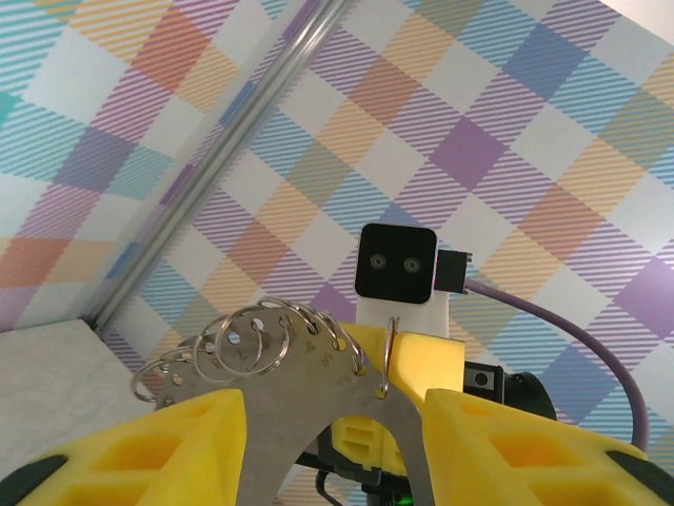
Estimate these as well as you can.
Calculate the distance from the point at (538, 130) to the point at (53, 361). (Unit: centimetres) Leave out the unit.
82

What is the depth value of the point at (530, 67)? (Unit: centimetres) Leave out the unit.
64

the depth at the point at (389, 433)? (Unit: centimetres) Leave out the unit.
14

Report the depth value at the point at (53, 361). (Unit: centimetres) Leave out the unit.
62

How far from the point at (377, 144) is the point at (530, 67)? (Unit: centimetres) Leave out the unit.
26

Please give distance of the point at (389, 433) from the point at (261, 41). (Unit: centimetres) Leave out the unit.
66

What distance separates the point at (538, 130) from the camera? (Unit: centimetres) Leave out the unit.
63

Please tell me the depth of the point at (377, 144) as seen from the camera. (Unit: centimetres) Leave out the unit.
69

